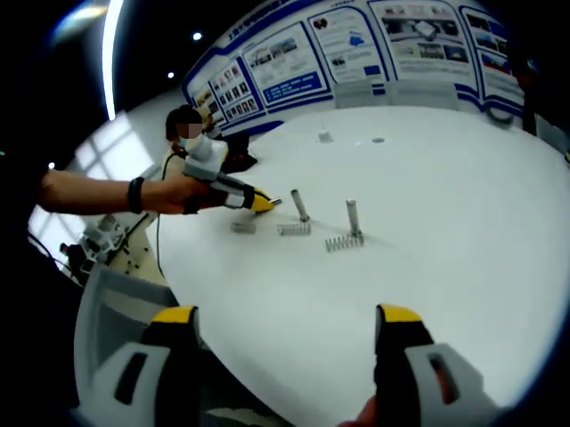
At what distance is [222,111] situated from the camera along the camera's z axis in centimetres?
315.0

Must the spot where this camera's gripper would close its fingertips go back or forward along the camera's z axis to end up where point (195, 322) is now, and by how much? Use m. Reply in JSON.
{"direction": "back", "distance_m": 0.034}

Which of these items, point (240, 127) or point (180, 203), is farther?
point (240, 127)

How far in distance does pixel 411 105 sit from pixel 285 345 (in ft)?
3.686

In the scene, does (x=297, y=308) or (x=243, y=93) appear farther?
(x=243, y=93)

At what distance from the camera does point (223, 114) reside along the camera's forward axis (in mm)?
3184

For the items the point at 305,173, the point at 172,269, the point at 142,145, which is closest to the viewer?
the point at 172,269

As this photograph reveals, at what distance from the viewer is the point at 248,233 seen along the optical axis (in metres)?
0.335

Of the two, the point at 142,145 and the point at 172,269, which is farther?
the point at 142,145

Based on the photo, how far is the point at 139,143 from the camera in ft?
9.650

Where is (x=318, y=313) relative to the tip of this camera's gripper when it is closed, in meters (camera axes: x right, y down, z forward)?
(0.029, 0.039, 0.057)

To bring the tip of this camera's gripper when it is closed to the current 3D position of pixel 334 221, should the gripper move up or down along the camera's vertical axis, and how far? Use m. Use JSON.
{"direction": "up", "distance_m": 0.061}

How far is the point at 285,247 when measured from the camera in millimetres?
277

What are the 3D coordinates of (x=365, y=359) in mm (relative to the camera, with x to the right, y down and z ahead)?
(72, 129, 127)

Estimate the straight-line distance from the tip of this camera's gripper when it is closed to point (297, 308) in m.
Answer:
0.081

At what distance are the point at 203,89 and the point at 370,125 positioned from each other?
3939 millimetres

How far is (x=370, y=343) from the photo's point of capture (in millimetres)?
138

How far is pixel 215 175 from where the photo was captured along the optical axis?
11.29 inches

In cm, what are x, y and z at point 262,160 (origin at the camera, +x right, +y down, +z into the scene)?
(-9.0, -21.0, 62.5)

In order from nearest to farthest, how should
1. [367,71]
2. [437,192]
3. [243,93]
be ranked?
1. [437,192]
2. [367,71]
3. [243,93]

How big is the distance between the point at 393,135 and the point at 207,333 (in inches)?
25.07

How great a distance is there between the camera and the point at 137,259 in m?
2.070

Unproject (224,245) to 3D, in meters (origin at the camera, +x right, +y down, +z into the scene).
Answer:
(-0.118, 0.046, 0.334)

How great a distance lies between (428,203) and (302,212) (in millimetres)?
208

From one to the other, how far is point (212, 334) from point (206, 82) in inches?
164.32

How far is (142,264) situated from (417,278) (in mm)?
2784

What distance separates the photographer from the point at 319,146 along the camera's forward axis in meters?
0.549
